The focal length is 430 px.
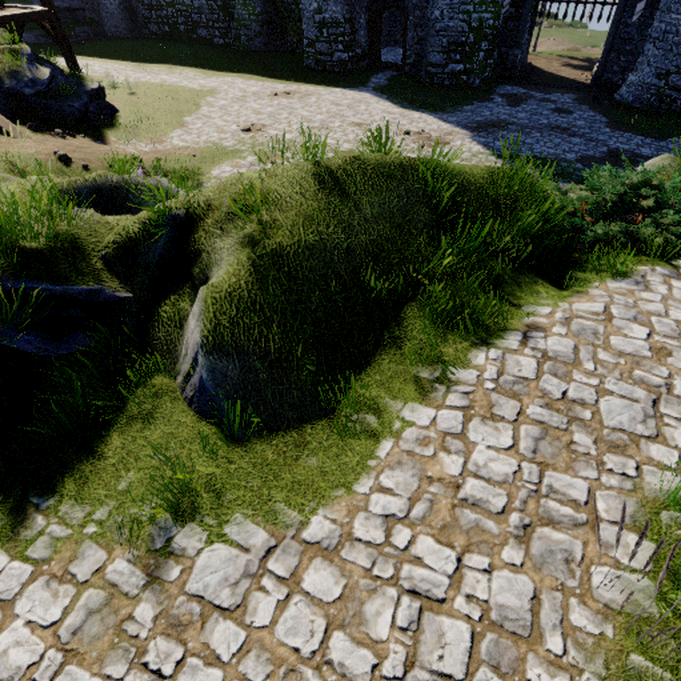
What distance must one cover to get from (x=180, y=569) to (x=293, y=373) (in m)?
1.99

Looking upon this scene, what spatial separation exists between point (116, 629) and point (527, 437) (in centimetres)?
368

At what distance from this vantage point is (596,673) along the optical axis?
257 centimetres

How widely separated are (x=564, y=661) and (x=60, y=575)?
12.5ft

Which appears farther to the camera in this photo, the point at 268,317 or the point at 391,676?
the point at 268,317

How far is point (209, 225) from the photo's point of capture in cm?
570

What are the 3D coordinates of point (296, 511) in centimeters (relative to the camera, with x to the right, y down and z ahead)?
(-37, 148, 365)

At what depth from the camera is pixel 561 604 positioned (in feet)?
9.43

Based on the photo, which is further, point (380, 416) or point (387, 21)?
point (387, 21)

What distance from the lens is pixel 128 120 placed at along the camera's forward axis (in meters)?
20.1

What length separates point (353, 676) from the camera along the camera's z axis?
8.93 feet

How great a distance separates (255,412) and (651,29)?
92.8ft

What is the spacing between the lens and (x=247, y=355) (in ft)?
14.5

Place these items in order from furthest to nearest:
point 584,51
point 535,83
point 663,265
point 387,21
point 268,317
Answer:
point 584,51 → point 387,21 → point 535,83 → point 663,265 → point 268,317

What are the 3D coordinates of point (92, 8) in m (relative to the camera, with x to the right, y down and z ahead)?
(-20.86, -27.99, 38.63)

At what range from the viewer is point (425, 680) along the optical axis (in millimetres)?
2658

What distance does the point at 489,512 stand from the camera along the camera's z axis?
3.42 meters

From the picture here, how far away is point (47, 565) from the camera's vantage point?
11.6 feet

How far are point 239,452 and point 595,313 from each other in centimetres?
453

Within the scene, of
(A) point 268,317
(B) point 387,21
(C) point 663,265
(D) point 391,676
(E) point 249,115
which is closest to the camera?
(D) point 391,676

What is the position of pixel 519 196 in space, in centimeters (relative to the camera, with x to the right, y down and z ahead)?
(288, -229, 680)

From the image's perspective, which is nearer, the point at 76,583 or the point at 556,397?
the point at 76,583

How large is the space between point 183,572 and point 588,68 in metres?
38.0
